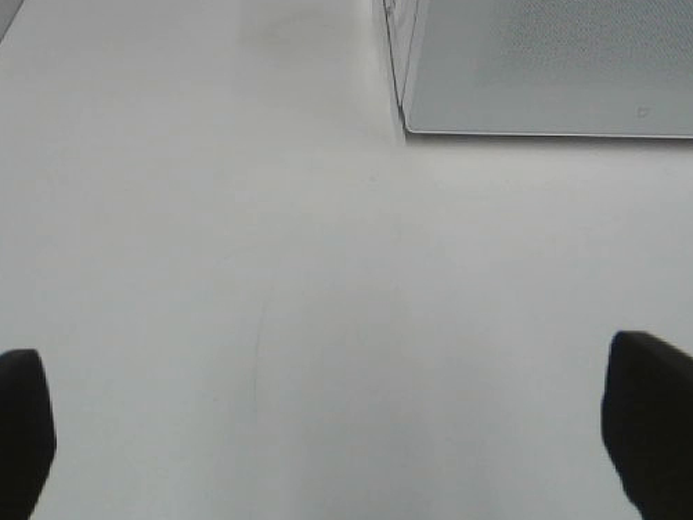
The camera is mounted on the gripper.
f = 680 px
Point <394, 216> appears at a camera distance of 49 cm.
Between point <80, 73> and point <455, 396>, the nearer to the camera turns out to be point <455, 396>.
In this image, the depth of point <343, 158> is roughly 52 cm.
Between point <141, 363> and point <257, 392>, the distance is 7 cm.
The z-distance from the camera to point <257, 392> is 39 cm.
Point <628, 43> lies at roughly 47 cm from the camera.
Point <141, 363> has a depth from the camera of 40 cm.
